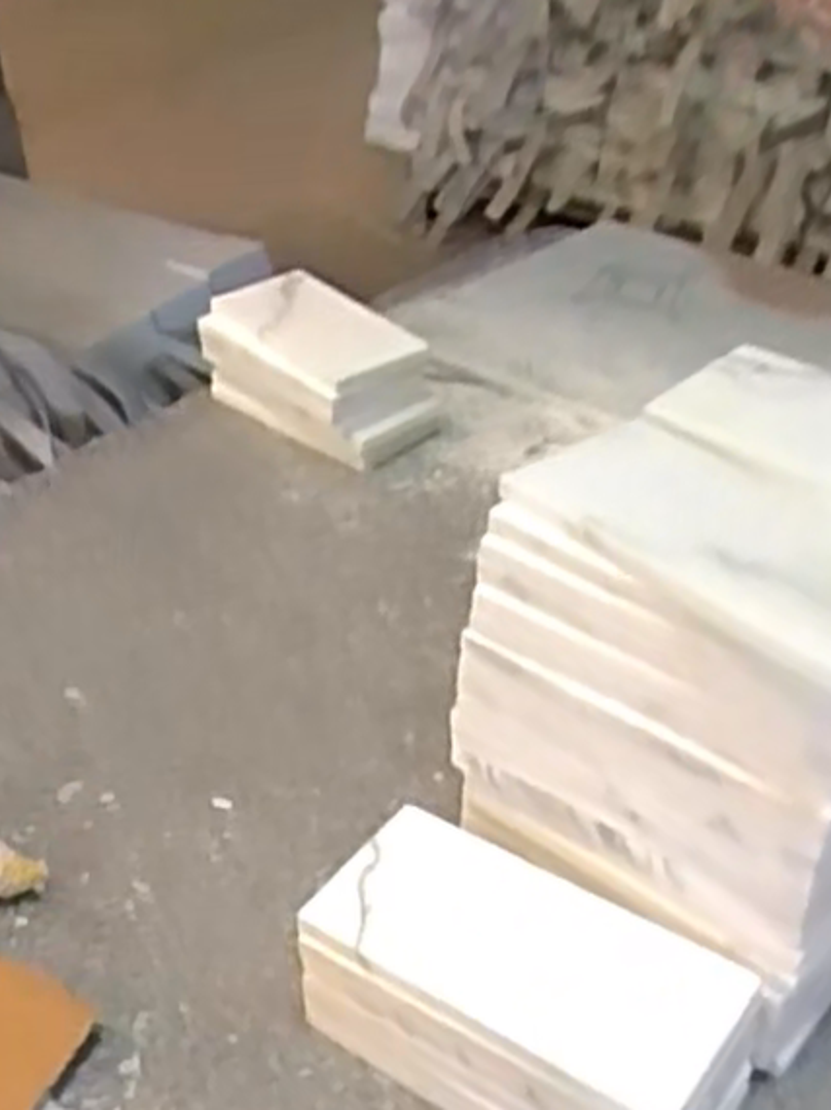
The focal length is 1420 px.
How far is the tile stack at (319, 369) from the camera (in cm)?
93.6
